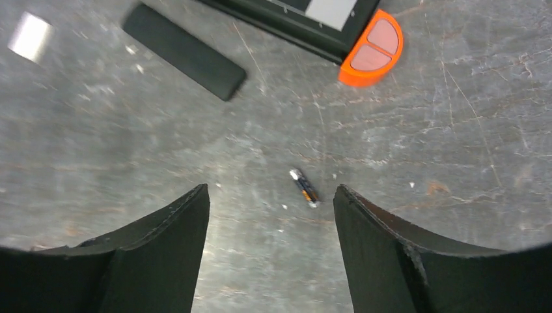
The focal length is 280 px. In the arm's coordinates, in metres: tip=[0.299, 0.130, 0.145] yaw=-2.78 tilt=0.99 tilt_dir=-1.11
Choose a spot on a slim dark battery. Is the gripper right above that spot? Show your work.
Slim dark battery: pixel (309, 193)
Where the gripper would land: (293, 187)
Gap right in the image ≈ 0.016 m
Gap up in the image ≈ -0.006 m
Image right, in the arm's axes = (cos(yaw), sin(yaw)) = (cos(-2.78), sin(-2.78)) = (-0.935, -0.354)
Image up, in the arm's axes = (-sin(yaw), cos(yaw)) = (0.354, -0.935)
Move = gap right × image right + gap up × image up = 0.016 × (-0.935, -0.354) + (-0.006) × (0.354, -0.935) = (-0.017, 0.000) m
Target = tip + move = (0.299, 0.130) + (-0.017, 0.000) = (0.282, 0.130) m
Length of the move = √((-0.017)² + 0.000²) = 0.017 m
Lined up (within 0.02 m)? 0.017 < 0.02, so yes
